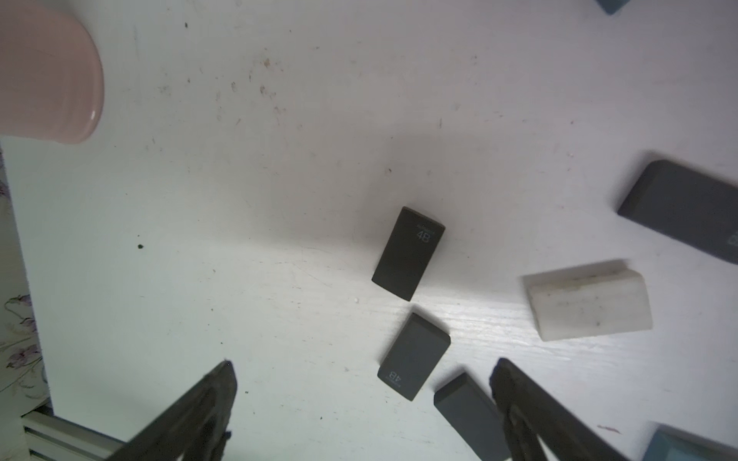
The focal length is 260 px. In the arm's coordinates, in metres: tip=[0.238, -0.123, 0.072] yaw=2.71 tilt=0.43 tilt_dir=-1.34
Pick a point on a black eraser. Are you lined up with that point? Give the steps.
Black eraser: pixel (462, 402)
Spot straight below the gripper: (394, 301)
Error right in the image ≈ 0.040 m
Error up in the image ≈ -0.049 m
Image right, in the arm's axes = (cos(yaw), sin(yaw)) = (cos(2.71), sin(2.71)) = (-0.908, 0.418)
Image up, in the arm's axes = (-sin(yaw), cos(yaw)) = (-0.418, -0.908)
Move = error right · image right + error up · image up = 0.040 · (-0.908, 0.418) + (-0.049) · (-0.418, -0.908) = (-0.016, 0.061) m
New position = tip + move = (0.238, -0.123) + (-0.016, 0.061) = (0.222, -0.062) m
Length of the move = √((-0.016)² + 0.061²) = 0.063 m
Lined up (within 0.02 m)? 0.063 ≥ 0.02, so no
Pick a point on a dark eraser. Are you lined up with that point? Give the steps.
Dark eraser: pixel (421, 344)
Spot straight below the gripper: (394, 301)
Error right in the image ≈ 0.017 m
Error up in the image ≈ -0.018 m
Image right, in the arm's axes = (cos(yaw), sin(yaw)) = (cos(2.71), sin(2.71)) = (-0.908, 0.418)
Image up, in the arm's axes = (-sin(yaw), cos(yaw)) = (-0.418, -0.908)
Move = error right · image right + error up · image up = 0.017 · (-0.908, 0.418) + (-0.018) · (-0.418, -0.908) = (-0.008, 0.023) m
New position = tip + move = (0.238, -0.123) + (-0.008, 0.023) = (0.230, -0.100) m
Length of the move = √((-0.008)² + 0.023²) = 0.024 m
Lined up (within 0.02 m)? 0.024 ≥ 0.02, so no
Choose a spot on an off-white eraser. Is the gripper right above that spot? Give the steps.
Off-white eraser: pixel (593, 306)
Spot straight below the gripper: (394, 301)
Error right in the image ≈ 0.095 m
Error up in the image ≈ 0.012 m
Image right, in the arm's axes = (cos(yaw), sin(yaw)) = (cos(2.71), sin(2.71)) = (-0.908, 0.418)
Image up, in the arm's axes = (-sin(yaw), cos(yaw)) = (-0.418, -0.908)
Move = error right · image right + error up · image up = 0.095 · (-0.908, 0.418) + 0.012 · (-0.418, -0.908) = (-0.091, 0.029) m
New position = tip + move = (0.238, -0.123) + (-0.091, 0.029) = (0.147, -0.094) m
Length of the move = √((-0.091)² + 0.029²) = 0.096 m
Lined up (within 0.02 m)? 0.096 ≥ 0.02, so no
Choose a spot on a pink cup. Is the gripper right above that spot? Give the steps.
Pink cup: pixel (65, 119)
Spot straight below the gripper: (394, 301)
Error right in the image ≈ -0.237 m
Error up in the image ≈ 0.111 m
Image right, in the arm's axes = (cos(yaw), sin(yaw)) = (cos(2.71), sin(2.71)) = (-0.908, 0.418)
Image up, in the arm's axes = (-sin(yaw), cos(yaw)) = (-0.418, -0.908)
Move = error right · image right + error up · image up = -0.237 · (-0.908, 0.418) + 0.111 · (-0.418, -0.908) = (0.169, -0.200) m
New position = tip + move = (0.238, -0.123) + (0.169, -0.200) = (0.407, -0.323) m
Length of the move = √(0.169² + (-0.200)²) = 0.262 m
Lined up (within 0.02 m)? 0.262 ≥ 0.02, so no
